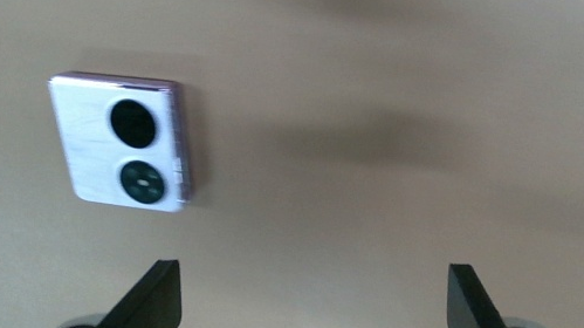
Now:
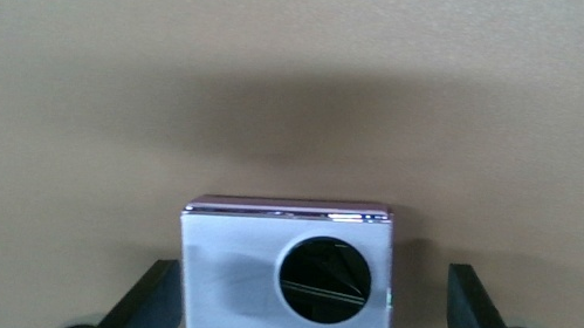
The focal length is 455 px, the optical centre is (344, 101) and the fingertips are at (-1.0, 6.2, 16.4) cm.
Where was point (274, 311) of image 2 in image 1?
[109, 140]
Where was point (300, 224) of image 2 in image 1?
[114, 90]
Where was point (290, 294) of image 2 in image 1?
[115, 131]
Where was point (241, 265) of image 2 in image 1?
[87, 112]
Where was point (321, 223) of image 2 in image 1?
[127, 90]
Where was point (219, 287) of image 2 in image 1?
[77, 124]
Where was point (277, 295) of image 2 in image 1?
[109, 131]
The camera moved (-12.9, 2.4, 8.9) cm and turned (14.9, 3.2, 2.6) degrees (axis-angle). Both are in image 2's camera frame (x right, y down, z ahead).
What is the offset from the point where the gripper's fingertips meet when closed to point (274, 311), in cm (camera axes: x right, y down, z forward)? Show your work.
In image 1: (109, 140)
Lens distortion: small
Corrected for the turn = (109, 140) rotated by (-14.9, -3.2, -2.6) degrees = (64, 281)
Parallax in x = 64 − 274 = -210 px
Pixels from centre = 64 − 344 = -280 px
Depth = (focal length × move right − pixels from centre × move ahead) / parallax = (455 × (-12.9) − (-280) × 8.9) / (-210) = (-5869.5 − (-2492)) / (-210) = -3377.5 / (-210) = 16.1 cm
Right of the camera = (x − centre x) × depth / focal length = (274 − 344) × 16.1 / 455 = -2.5 cm
Down from the camera = (y − centre y) × depth / focal length = (311 − 101) × 16.1 / 455 = 7.4 cm
From the fingertips = (right, down, depth) − fingertips = (-2.5, 7.4, 16.1) − (-1.0, 6.2, 16.4) = (-1.5, 1.2, -0.3) cm
Between the fingers? maybe
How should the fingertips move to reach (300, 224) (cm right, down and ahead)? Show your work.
In image 1: (114, 90)
Lens distortion: small
Corrected for the turn = (114, 90) rotated by (-14.9, -3.2, -2.6) degrees = (76, 224)
Parallax in x = 76 − 300 = -224 px
Pixels from centre = 76 − 344 = -268 px
Depth = (focal length × move right − pixels from centre × move ahead) / parallax = (455 × (-12.9) − (-268) × 8.9) / (-224) = (-5869.5 − (-2385.2)) / (-224) = -3484.3 / (-224) = 15.6 cm
Right of the camera = (x − centre x) × depth / focal length = (300 − 344) × 15.6 / 455 = -1.5 cm
Down from the camera = (y − centre y) × depth / focal length = (224 − 101) × 15.6 / 455 = 4.2 cm
From the fingertips = (right, down, depth) − fingertips = (-1.5, 4.2, 15.6) − (-1.0, 6.2, 16.4) = (-0.5, -2.0, -0.8) cm
Between the fingers? no
